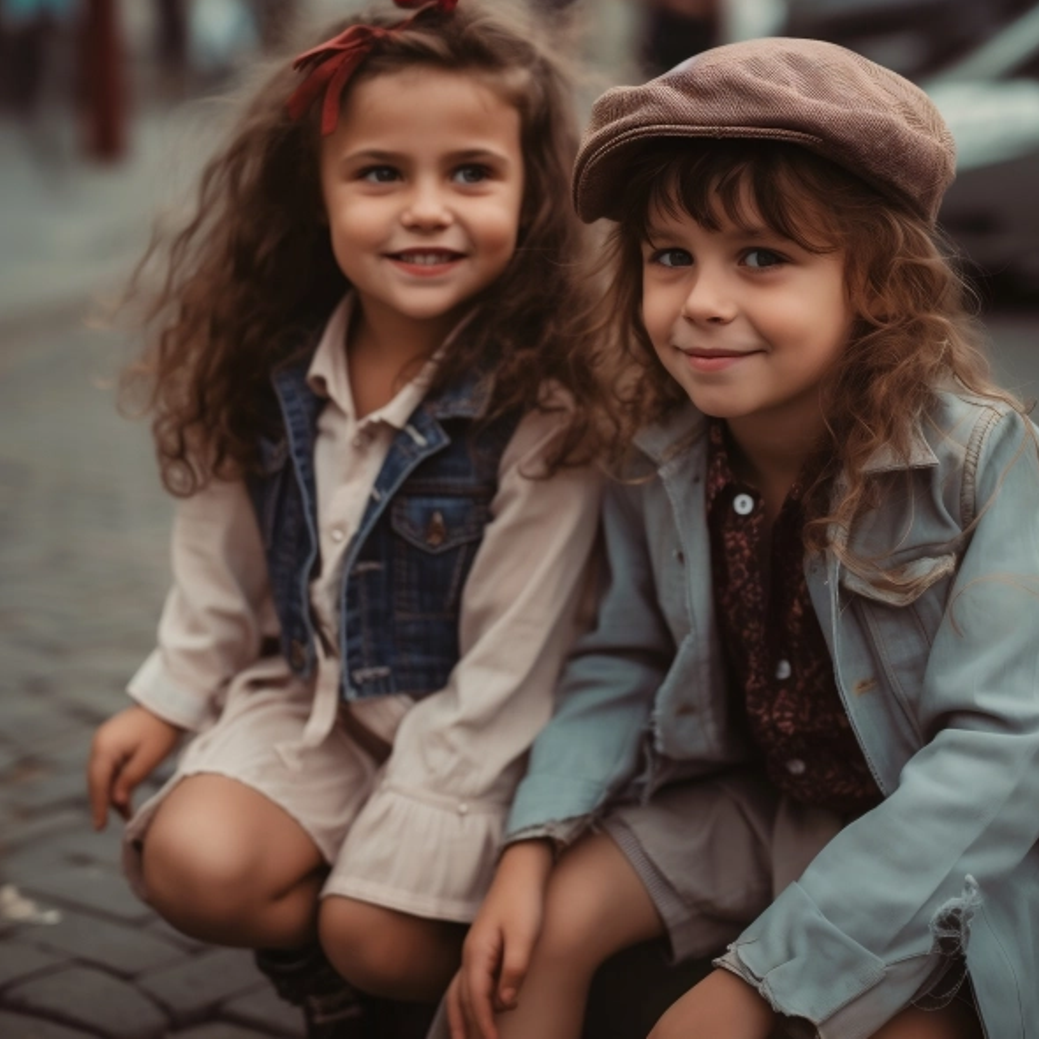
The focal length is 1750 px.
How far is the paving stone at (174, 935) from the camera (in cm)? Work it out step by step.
Edge pixels: (150, 920), (203, 951)
Actual size: about 9.8 cm
Size in pixels = sqrt((203 - 150)^2 + (951 - 920)^2) = 61 px
Depth = focal length * actual size / size in pixels = 1750 * 9.8 / 61 = 281.1 cm
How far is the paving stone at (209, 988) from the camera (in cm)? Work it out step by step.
Edge pixels: (148, 993), (251, 953)
Actual size: about 16.6 cm
Size in pixels = sqrt((251 - 148)^2 + (993 - 953)^2) = 110 px
Depth = focal length * actual size / size in pixels = 1750 * 16.6 / 110 = 264.1 cm
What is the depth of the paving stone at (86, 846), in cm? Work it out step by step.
Edge pixels: (44, 844), (120, 852)
Actual size: about 13.5 cm
Size in pixels = sqrt((120 - 44)^2 + (852 - 844)^2) = 76 px
Depth = focal length * actual size / size in pixels = 1750 * 13.5 / 76 = 310.9 cm
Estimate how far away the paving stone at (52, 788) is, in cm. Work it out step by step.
Edge pixels: (8, 793), (84, 781)
Actual size: about 14.4 cm
Size in pixels = sqrt((84 - 8)^2 + (793 - 781)^2) = 77 px
Depth = focal length * actual size / size in pixels = 1750 * 14.4 / 77 = 327.3 cm
